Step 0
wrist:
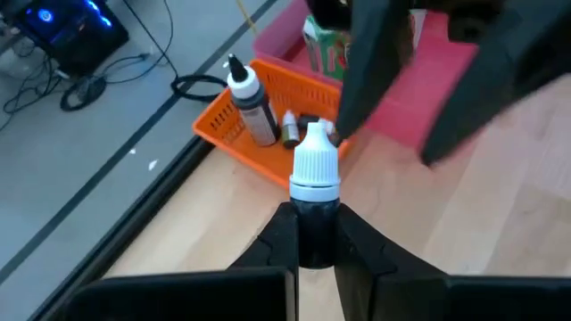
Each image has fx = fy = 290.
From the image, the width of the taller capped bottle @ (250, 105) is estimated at 3.1 cm.
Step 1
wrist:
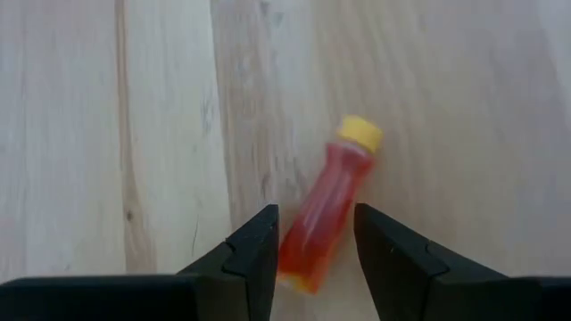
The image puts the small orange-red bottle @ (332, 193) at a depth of 10.9 cm.
